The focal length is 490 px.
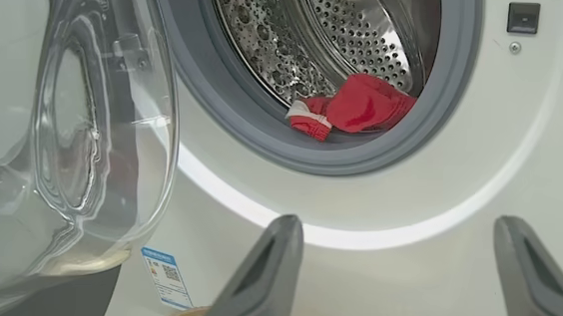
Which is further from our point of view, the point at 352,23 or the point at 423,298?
the point at 352,23

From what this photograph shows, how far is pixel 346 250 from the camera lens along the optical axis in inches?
19.02

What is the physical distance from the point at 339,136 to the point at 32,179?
0.309 meters

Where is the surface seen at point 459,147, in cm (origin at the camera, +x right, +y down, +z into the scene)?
(14.5, -1.0, 38.6)

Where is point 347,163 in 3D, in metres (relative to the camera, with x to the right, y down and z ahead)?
(0.062, 0.005, 0.457)

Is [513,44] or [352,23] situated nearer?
[513,44]

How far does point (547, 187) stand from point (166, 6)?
14.54 inches

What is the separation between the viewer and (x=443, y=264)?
0.427m

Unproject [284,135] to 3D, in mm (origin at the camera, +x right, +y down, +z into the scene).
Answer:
(5, -23, 511)

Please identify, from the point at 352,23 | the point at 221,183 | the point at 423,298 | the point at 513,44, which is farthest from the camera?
the point at 352,23

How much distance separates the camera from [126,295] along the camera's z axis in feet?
2.649

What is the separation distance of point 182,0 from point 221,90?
0.090 meters

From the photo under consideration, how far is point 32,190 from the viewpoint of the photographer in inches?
10.20

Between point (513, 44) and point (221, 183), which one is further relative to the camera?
point (221, 183)

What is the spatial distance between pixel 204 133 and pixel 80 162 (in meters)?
0.253

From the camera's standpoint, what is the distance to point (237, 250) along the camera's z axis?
0.573 m

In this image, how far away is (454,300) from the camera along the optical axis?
44.0 centimetres

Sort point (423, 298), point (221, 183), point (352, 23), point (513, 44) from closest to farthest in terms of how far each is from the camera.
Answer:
point (513, 44) < point (423, 298) < point (221, 183) < point (352, 23)

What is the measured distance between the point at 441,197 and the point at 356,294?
154 mm

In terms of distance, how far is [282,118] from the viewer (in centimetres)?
54.6

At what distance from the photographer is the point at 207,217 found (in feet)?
1.896

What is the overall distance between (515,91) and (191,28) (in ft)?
1.036

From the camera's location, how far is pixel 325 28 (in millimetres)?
783
